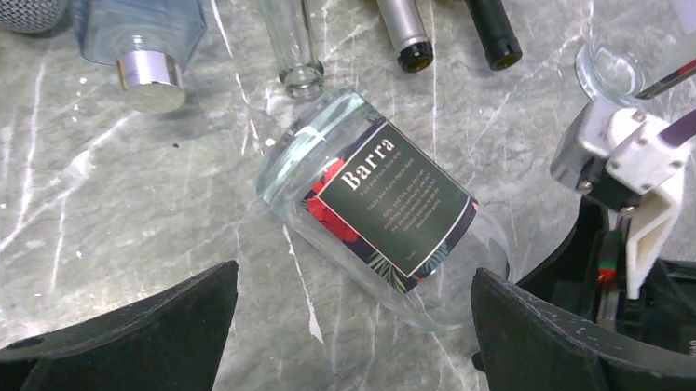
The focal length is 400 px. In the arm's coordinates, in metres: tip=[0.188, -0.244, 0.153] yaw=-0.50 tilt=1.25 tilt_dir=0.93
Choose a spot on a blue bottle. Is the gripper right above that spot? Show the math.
Blue bottle: pixel (139, 34)
Where the gripper would land: (284, 314)
Error right in the image ~ -0.105 m
Error up in the image ~ 0.143 m
Image right, in the arm's axes = (cos(yaw), sin(yaw)) = (cos(-0.50), sin(-0.50)) = (0.878, -0.479)
Image up, in the arm's axes = (-sin(yaw), cos(yaw)) = (0.479, 0.878)
Move = error right * image right + error up * image up = -0.105 * (0.878, -0.479) + 0.143 * (0.479, 0.878) = (-0.024, 0.176) m
Goal = tip + move = (0.188, -0.244) + (-0.024, 0.176) = (0.164, -0.068) m
Length of the move = sqrt((-0.024)**2 + 0.176**2) = 0.178 m
Lined up (within 0.02 m)? 0.178 >= 0.02, so no
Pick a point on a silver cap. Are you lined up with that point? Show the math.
Silver cap: pixel (149, 72)
Where the gripper would land: (284, 314)
Error right in the image ~ -0.097 m
Error up in the image ~ 0.124 m
Image right, in the arm's axes = (cos(yaw), sin(yaw)) = (cos(-0.50), sin(-0.50)) = (0.878, -0.479)
Image up, in the arm's axes = (-sin(yaw), cos(yaw)) = (0.479, 0.878)
Move = error right * image right + error up * image up = -0.097 * (0.878, -0.479) + 0.124 * (0.479, 0.878) = (-0.026, 0.155) m
Goal = tip + move = (0.188, -0.244) + (-0.026, 0.155) = (0.162, -0.089) m
Length of the move = sqrt((-0.026)**2 + 0.155**2) = 0.157 m
Lined up (within 0.02 m)? 0.157 >= 0.02, so no
